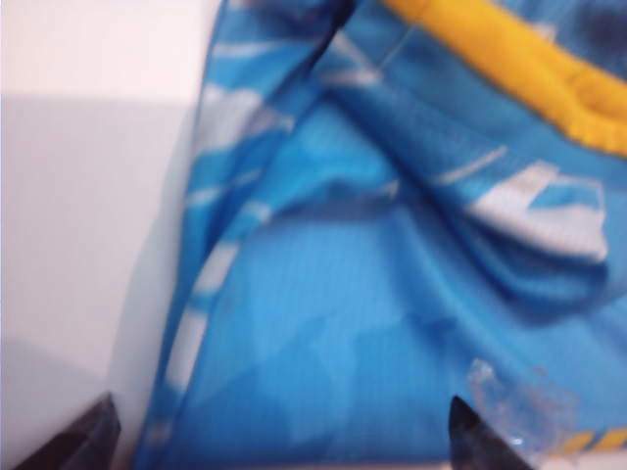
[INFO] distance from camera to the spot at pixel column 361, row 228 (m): 0.133
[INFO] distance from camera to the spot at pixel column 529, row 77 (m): 0.117
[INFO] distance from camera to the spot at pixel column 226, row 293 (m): 0.115
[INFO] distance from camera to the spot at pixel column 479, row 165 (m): 0.125
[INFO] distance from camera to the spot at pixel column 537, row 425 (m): 0.162
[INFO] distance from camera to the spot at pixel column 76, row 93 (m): 0.101
